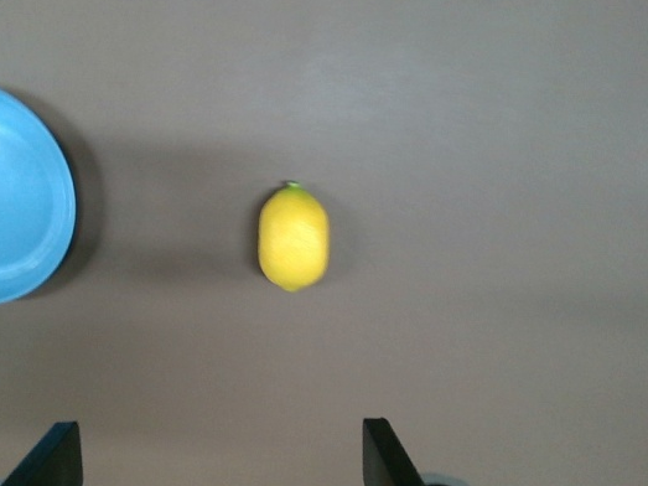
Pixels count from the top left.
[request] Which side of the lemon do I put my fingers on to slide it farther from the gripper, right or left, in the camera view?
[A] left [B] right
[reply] A
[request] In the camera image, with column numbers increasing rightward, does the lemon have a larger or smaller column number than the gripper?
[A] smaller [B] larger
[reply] B
